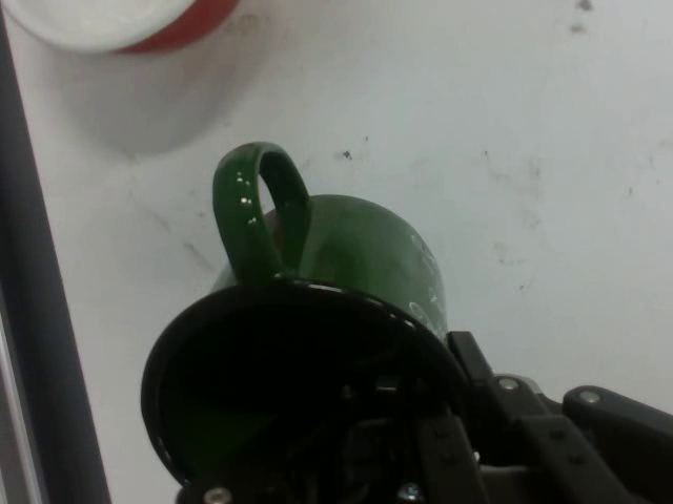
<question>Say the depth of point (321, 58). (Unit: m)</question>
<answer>0.335 m</answer>
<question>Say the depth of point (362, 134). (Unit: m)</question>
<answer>0.327 m</answer>
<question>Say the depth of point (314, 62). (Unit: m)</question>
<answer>0.336 m</answer>
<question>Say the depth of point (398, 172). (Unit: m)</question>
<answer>0.320 m</answer>
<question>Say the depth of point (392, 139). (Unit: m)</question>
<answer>0.322 m</answer>
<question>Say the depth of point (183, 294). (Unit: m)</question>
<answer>0.357 m</answer>
